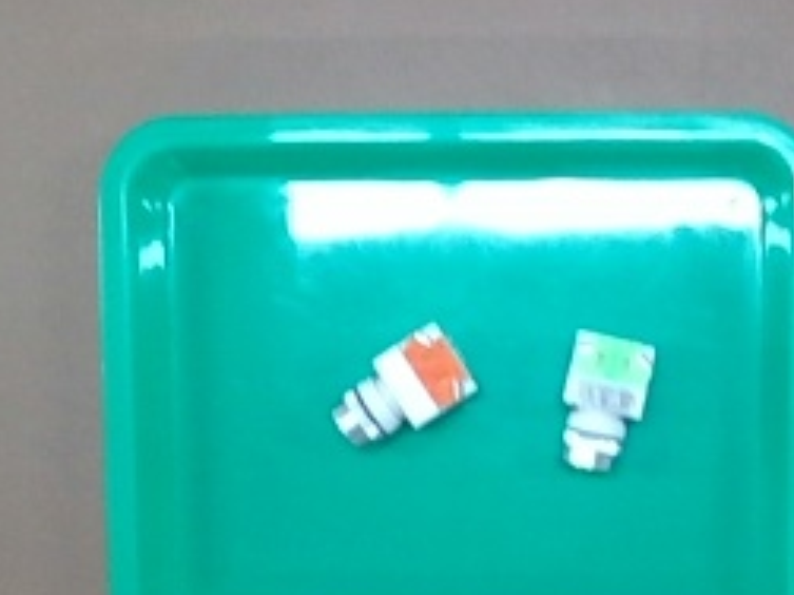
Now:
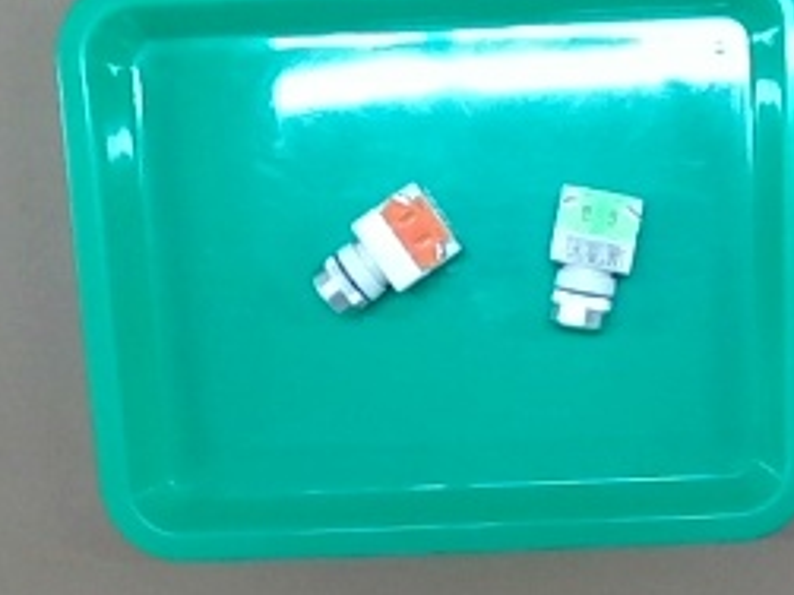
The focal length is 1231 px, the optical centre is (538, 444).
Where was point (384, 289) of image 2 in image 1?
[401, 424]
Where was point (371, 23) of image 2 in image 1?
[401, 171]
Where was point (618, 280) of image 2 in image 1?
[628, 424]
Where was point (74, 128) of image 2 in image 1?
[110, 258]
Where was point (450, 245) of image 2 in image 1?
[467, 384]
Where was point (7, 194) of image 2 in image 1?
[40, 317]
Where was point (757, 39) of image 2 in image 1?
[769, 201]
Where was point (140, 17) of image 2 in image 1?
[181, 157]
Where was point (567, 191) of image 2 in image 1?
[582, 336]
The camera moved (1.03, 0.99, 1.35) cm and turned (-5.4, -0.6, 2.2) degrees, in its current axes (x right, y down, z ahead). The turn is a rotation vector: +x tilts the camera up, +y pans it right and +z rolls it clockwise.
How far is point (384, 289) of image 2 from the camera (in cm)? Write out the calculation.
Same point in image 1: (401, 424)
Lens distortion: small
Without the rotation = (401, 424) rotated by (5.4, 0.6, -2.2) degrees = (410, 313)
Shift in x = 410 - 384 = 26 px
Pixels from centre = 410 - 538 = -128 px
Depth = (focal length * move right - pixels from centre * move ahead) / shift = (1231 * 1.03 - (-128) * 1.35) / 26 = (1267.93 - (-172.8)) / 26 = 1440.73 / 26 = 55.4 cm
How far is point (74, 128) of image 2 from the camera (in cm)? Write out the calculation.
Same point in image 1: (110, 258)
Lens distortion: small
Without the rotation = (110, 258) rotated by (5.4, 0.6, -2.2) degrees = (108, 155)
Shift in x = 108 - 74 = 34 px
Pixels from centre = 108 - 538 = -430 px
Depth = (focal length * move right - pixels from centre * move ahead) / shift = (1231 * 1.03 - (-430) * 1.35) / 34 = (1267.93 - (-580.5)) / 34 = 1848.43 / 34 = 54.4 cm
